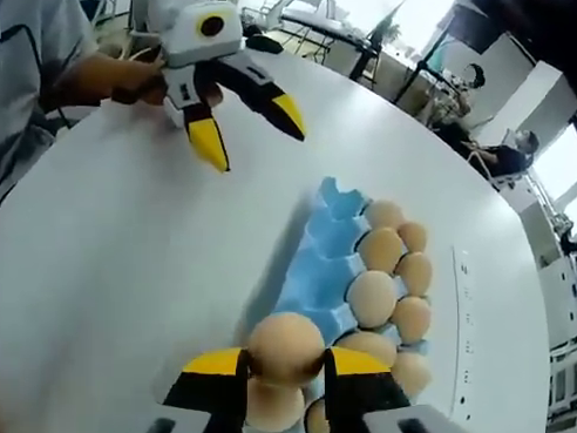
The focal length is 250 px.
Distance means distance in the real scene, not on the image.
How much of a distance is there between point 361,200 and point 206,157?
0.161 meters

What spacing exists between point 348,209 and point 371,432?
8.63 inches

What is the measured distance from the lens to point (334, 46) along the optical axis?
217.1 centimetres

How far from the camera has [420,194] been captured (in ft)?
1.250

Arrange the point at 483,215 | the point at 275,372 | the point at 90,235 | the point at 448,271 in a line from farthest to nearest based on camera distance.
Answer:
the point at 483,215
the point at 448,271
the point at 90,235
the point at 275,372

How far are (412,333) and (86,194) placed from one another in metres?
0.322

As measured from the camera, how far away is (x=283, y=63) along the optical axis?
0.508 meters

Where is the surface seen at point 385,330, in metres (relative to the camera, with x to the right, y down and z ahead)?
(0.076, 0.087, 0.166)

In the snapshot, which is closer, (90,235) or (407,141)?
(90,235)

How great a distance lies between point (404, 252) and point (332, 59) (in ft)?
8.883

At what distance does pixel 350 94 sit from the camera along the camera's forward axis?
20.87 inches

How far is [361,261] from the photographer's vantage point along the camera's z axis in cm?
19.7

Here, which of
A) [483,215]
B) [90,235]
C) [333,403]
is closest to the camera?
[333,403]

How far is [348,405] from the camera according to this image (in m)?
0.063

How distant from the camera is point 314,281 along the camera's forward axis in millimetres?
186

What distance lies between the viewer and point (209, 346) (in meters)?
0.154

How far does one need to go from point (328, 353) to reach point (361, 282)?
0.087 meters

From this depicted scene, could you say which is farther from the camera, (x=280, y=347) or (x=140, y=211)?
(x=140, y=211)

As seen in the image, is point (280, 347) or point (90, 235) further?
point (90, 235)

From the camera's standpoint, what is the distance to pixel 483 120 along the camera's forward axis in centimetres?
181.3

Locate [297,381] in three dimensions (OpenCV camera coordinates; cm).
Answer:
(0.4, 7.2, 9.1)

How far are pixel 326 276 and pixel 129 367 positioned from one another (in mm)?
168

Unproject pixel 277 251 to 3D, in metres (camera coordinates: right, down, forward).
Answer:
(-0.010, 0.032, 0.221)
